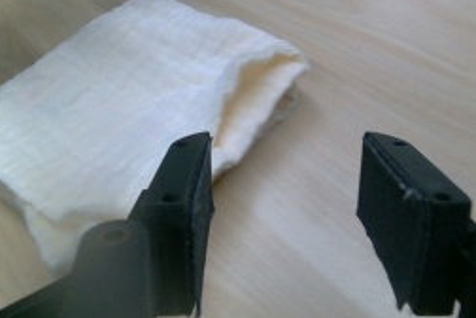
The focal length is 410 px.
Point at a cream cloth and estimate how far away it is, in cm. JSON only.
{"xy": [167, 72], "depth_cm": 21.7}
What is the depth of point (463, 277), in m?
0.07
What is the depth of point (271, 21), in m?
0.25
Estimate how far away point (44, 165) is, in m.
0.19
